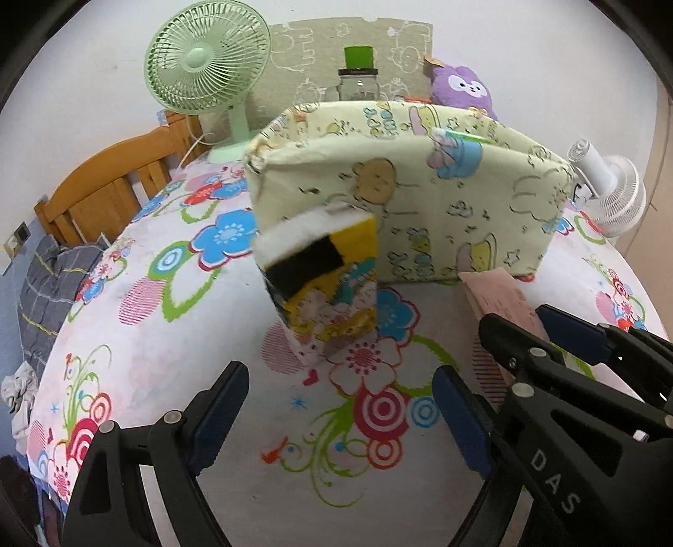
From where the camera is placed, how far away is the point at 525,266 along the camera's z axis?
0.506 feet

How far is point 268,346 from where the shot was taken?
0.148 meters

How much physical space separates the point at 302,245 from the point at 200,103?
40.0cm

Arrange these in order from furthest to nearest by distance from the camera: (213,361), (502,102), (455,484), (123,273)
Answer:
(502,102), (123,273), (213,361), (455,484)

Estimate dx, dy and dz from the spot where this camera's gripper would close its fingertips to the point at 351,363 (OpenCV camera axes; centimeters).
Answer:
(0.7, 0.3, 0.7)

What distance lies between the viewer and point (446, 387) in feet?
0.296

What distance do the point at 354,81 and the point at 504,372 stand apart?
469 mm

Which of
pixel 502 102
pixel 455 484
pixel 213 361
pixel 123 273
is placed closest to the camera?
pixel 455 484

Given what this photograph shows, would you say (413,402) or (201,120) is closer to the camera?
(413,402)

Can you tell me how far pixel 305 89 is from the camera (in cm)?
44.3

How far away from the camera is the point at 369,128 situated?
0.210 m

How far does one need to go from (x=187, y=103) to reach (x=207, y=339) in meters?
0.387

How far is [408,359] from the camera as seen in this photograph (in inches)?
5.37

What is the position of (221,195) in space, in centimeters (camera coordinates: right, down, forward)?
(-15.2, -12.7, 29.4)

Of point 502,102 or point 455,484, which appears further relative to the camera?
point 502,102

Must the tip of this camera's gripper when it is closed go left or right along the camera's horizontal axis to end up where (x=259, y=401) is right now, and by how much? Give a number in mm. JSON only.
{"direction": "left", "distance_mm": 42}

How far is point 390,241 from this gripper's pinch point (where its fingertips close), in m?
0.070

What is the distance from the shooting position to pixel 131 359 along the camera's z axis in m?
0.142

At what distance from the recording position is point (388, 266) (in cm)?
15.4

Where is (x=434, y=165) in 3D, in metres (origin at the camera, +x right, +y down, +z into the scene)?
(0.043, -0.059, 0.102)

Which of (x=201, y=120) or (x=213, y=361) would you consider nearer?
(x=213, y=361)

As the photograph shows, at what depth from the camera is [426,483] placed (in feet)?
0.300

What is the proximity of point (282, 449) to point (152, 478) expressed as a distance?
3.31 inches

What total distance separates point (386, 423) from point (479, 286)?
0.093 m

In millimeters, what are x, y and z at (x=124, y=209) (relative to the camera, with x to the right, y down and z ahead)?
(-690, -271, 586)

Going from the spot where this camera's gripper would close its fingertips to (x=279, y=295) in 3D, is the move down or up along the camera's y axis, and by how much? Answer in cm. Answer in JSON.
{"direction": "up", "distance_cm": 3.4}

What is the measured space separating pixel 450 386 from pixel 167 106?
517 millimetres
